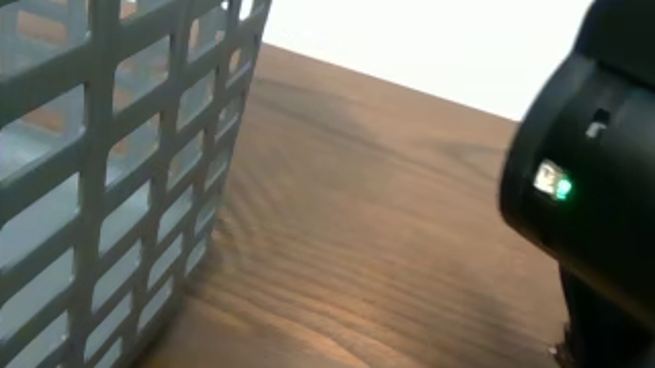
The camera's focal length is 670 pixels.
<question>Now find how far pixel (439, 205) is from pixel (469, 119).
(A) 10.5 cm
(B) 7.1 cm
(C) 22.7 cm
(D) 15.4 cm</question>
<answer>D</answer>
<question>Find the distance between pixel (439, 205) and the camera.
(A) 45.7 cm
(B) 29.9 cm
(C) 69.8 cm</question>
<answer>A</answer>
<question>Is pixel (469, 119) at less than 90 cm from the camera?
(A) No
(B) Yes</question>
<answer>B</answer>
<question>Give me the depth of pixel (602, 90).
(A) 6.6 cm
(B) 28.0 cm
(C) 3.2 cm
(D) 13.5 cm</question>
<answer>D</answer>
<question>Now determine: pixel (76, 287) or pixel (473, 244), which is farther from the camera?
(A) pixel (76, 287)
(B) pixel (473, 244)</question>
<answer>B</answer>
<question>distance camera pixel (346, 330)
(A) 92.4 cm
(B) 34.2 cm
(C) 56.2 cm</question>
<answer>B</answer>
